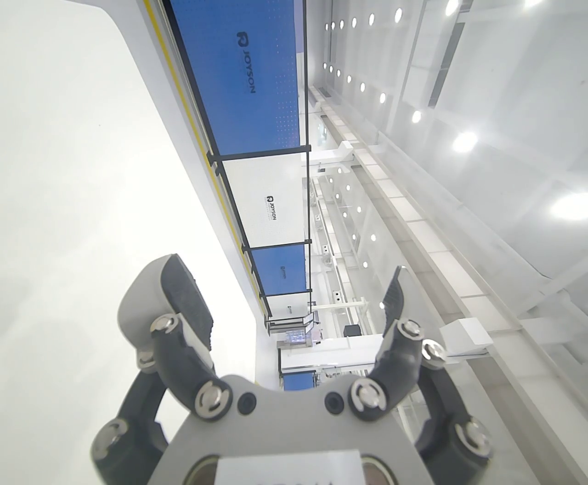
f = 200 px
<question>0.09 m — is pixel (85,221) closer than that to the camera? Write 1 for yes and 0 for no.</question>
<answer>0</answer>
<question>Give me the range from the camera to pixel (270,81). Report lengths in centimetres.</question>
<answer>Roughly 126.9 cm.</answer>
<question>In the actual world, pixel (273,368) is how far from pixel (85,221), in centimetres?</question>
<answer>Approximately 350.3 cm.</answer>
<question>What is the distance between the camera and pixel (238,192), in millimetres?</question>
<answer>About 1776 mm from the camera.</answer>
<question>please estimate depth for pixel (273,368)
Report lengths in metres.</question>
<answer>It's roughly 3.129 m from the lens.</answer>
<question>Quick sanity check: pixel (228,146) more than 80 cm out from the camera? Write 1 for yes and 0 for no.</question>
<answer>1</answer>
